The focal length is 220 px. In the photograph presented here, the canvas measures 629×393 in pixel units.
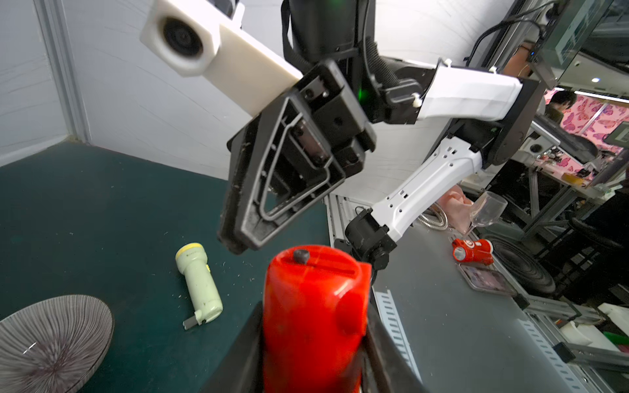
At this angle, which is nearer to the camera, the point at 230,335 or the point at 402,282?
the point at 230,335

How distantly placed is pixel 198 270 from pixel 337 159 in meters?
0.322

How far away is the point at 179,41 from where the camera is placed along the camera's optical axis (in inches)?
4.56

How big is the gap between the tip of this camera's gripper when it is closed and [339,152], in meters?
0.097

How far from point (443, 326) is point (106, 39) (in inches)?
38.30

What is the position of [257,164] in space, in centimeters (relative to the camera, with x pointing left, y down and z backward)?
(2.8, -1.3, -11.8)

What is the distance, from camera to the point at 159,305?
0.335m

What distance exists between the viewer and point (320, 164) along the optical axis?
0.484ft

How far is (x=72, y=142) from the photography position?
57.5cm

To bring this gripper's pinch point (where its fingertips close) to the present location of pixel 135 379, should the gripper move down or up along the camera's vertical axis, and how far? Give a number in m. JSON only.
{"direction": "down", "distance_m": 0.163}

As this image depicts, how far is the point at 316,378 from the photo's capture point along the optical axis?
7.0 cm

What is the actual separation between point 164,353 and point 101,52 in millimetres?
663

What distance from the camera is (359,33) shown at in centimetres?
17.9

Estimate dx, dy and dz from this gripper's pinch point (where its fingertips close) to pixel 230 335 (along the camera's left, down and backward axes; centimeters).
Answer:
(12.0, 15.4, -23.4)

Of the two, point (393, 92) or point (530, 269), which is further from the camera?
point (530, 269)

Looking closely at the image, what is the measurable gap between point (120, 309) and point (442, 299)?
61.1 cm

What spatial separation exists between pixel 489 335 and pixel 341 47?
0.601 m

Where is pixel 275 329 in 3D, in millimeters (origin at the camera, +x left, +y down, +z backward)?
(12, 43, -72)

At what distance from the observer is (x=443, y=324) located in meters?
0.451

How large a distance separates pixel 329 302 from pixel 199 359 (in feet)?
1.083

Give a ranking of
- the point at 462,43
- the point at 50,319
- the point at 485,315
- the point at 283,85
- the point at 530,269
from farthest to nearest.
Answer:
1. the point at 530,269
2. the point at 462,43
3. the point at 485,315
4. the point at 50,319
5. the point at 283,85

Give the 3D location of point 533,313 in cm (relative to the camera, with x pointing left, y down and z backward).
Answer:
(-56.1, 29.2, -55.5)

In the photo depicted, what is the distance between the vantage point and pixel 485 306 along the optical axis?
52.9 cm

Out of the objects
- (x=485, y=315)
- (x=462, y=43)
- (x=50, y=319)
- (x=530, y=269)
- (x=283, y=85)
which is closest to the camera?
(x=283, y=85)

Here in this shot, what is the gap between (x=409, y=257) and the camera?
0.597m

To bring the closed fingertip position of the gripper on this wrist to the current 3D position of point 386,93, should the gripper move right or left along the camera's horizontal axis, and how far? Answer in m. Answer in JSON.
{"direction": "right", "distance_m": 0.071}

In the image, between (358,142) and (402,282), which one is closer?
(358,142)
